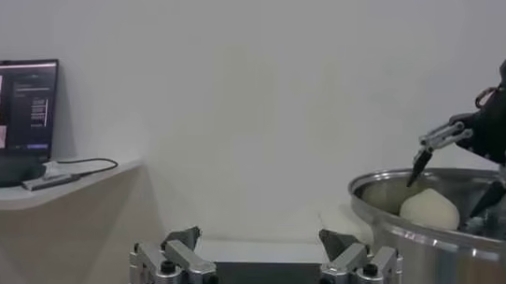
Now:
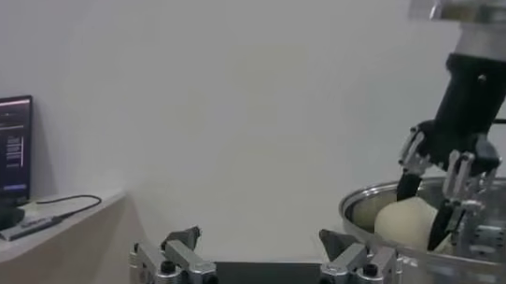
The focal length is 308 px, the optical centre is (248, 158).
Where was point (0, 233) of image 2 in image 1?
[23, 183]
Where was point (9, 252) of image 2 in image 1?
[31, 200]
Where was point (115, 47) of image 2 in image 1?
[141, 17]
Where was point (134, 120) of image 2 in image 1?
[155, 92]
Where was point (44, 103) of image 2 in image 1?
[70, 66]
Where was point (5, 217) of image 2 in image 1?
[28, 169]
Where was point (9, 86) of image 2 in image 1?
[38, 49]
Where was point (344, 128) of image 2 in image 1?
[362, 116]
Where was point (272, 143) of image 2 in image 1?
[287, 125]
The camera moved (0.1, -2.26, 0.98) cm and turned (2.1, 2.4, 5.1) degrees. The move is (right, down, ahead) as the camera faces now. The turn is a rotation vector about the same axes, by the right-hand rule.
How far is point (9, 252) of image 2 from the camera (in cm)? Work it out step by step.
Match in image 1: (31, 200)
Lens distortion: small
With the camera's turn undone = (31, 200) rotated by (-2.1, -2.4, -5.1) degrees = (15, 234)
Parallax in y = 234 - 252 = -18 px
Pixels from centre = 234 - 158 = 76 px
Depth = (focal length × move down - pixels from centre × move ahead) / parallax = (308 × (-2.26) - 76 × 0.98) / (-18) = (-696.08 - 74.48) / (-18) = -770.56 / (-18) = 42.8 cm
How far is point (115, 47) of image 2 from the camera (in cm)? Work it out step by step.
Match in image 1: (141, 17)
Lens distortion: small
With the camera's turn undone = (141, 17) rotated by (-2.1, -2.4, -5.1) degrees = (116, 39)
Parallax in y = 39 - 47 = -8 px, too small to triangulate
Depth by eye ≈ 72.5 cm
